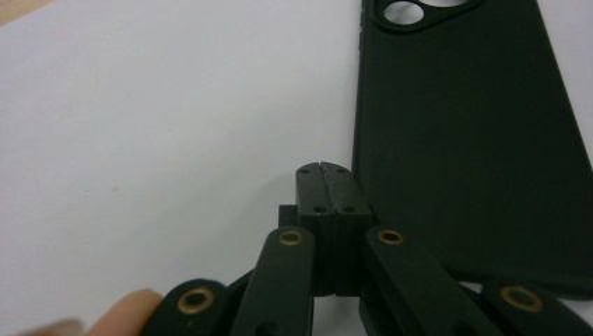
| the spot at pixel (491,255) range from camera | 4 inches. |
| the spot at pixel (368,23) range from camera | 6 inches. |
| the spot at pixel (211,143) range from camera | 5 inches. |
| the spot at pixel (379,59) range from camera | 5 inches. |
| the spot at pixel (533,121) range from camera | 4 inches. |
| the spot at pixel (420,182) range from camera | 4 inches. |
